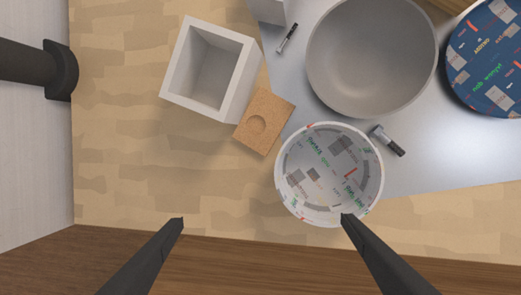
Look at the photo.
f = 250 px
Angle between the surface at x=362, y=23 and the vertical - 48 deg
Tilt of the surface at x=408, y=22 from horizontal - 60 deg
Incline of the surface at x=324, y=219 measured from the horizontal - 86 deg
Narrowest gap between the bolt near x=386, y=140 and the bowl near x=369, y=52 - 0.019 meters
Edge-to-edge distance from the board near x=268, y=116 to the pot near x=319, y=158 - 0.019 meters
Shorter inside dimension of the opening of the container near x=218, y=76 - 0.066 meters
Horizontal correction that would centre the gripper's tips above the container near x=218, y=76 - 0.150 meters
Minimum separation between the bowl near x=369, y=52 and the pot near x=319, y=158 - 0.010 meters
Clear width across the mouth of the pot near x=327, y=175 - 0.111 meters
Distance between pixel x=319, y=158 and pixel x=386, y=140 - 0.081 meters
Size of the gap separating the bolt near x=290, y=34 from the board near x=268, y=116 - 0.048 meters
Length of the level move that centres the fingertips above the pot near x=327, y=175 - 0.051 meters
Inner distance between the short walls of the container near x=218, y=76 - 0.078 meters
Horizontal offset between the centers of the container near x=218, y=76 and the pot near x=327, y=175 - 0.178 meters
